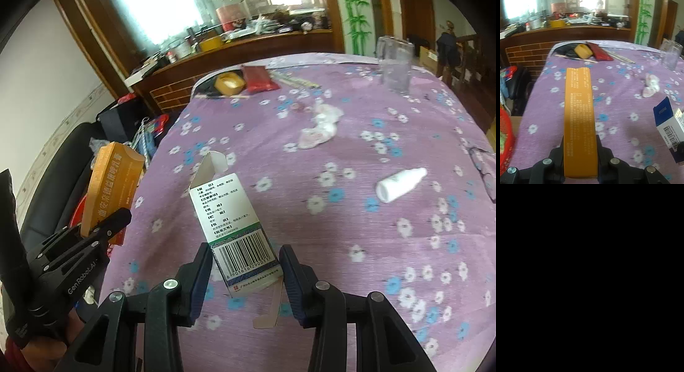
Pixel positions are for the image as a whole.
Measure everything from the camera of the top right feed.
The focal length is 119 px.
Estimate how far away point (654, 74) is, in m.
0.422
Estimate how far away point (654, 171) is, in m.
0.061
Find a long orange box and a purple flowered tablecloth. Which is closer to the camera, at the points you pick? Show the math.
Long orange box: pixel (580, 118), depth: about 9.1 cm
Purple flowered tablecloth: pixel (620, 98), depth: about 31.9 cm
Comparison: 9.1 < 31.9
Closer: long orange box
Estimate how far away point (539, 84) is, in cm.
35.9
